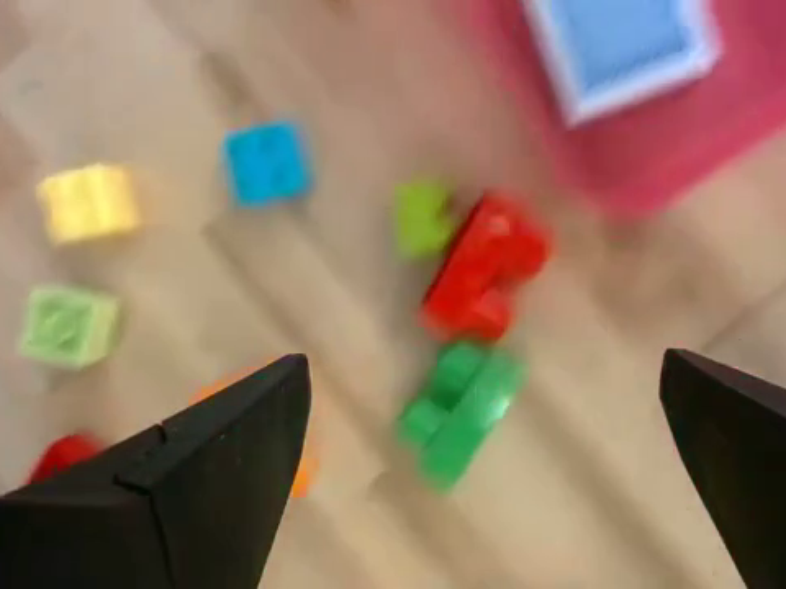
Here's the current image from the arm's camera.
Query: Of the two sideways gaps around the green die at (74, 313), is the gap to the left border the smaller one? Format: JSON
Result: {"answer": "yes"}
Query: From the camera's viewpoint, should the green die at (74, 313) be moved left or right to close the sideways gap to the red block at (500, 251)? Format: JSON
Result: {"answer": "right"}
